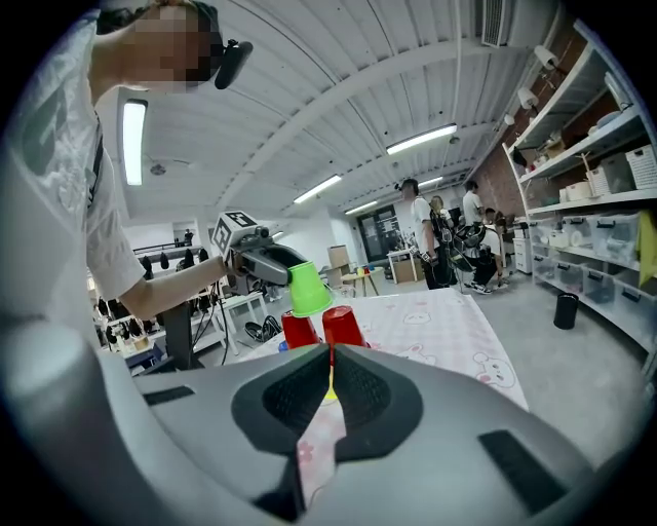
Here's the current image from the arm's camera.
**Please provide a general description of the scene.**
A person in a white top holds a gripper device over a table on which cups are placed, while the jaws of another gripper appear in the foreground. Several other people are gathered in the background of a large indoor room. Shelves holding bins and baskets stand along the right side.

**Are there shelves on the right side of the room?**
Yes, there are shelves on the right side of the room.

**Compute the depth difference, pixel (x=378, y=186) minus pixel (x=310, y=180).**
4.2ft

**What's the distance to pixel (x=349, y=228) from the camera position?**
17.5ft

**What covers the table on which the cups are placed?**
A pale pink patterned tablecloth.

